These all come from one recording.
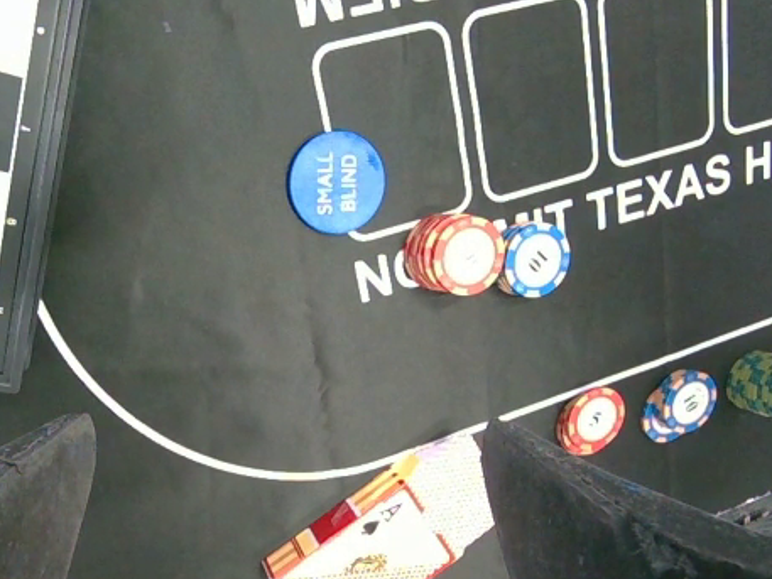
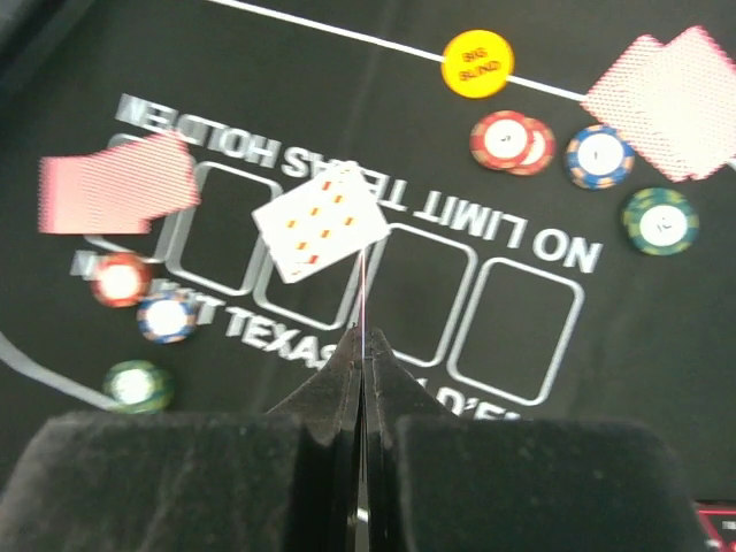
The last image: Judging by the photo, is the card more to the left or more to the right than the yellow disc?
left
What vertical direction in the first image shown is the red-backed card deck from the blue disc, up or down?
down
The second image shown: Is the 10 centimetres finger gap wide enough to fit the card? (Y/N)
Y.
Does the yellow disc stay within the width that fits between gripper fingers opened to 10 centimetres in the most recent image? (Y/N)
Y.
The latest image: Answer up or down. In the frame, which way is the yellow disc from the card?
up
